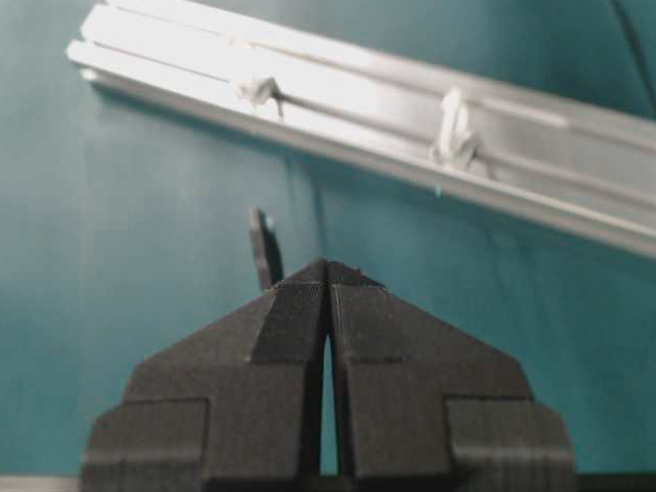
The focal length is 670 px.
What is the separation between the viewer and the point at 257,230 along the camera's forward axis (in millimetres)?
369

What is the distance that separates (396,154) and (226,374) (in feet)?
0.914

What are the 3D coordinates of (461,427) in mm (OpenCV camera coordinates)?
(16, 21, 79)

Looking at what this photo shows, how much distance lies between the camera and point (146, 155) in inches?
16.41

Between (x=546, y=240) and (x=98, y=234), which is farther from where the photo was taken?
(x=98, y=234)

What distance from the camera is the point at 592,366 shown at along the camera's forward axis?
0.323m

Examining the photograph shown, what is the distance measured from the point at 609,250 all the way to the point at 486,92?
10.3 centimetres

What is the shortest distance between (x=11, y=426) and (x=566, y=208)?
31.4 cm

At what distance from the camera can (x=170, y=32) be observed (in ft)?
1.412

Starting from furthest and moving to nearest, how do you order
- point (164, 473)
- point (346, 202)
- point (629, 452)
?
1. point (346, 202)
2. point (629, 452)
3. point (164, 473)

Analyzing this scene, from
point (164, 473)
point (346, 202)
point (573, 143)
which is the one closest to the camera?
point (164, 473)

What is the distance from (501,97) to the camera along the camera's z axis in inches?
14.00

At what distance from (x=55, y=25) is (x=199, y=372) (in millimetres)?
459

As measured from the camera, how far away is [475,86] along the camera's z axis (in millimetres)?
363

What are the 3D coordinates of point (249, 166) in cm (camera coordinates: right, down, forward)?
(-4.7, -4.7, 40.1)

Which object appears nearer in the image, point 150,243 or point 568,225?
point 568,225

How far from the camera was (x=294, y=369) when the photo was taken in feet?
0.317

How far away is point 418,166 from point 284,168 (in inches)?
3.29

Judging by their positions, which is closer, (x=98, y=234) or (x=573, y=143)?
(x=573, y=143)

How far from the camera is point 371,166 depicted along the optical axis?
1.246ft

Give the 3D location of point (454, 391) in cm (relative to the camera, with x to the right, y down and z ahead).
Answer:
(1.6, 1.8, 8.4)

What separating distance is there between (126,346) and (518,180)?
0.226 m

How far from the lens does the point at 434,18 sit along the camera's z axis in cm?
42.0
